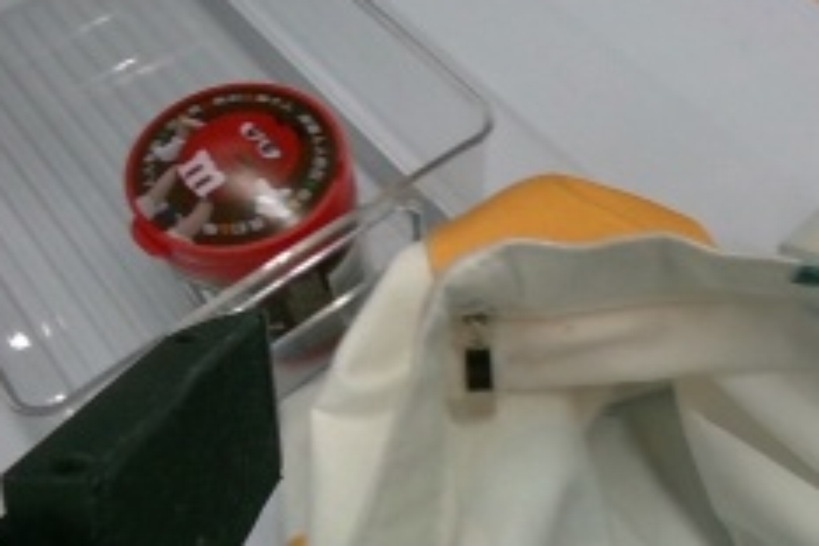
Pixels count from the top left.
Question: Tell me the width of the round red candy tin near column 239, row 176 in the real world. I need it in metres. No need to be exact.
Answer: Approx. 0.07 metres.

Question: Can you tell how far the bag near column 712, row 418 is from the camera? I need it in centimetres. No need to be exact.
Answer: Approx. 24 centimetres.

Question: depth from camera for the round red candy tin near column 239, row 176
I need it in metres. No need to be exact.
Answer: Approx. 0.22 metres.

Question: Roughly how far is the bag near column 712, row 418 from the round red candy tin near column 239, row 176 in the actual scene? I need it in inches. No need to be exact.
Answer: Approx. 6 inches.

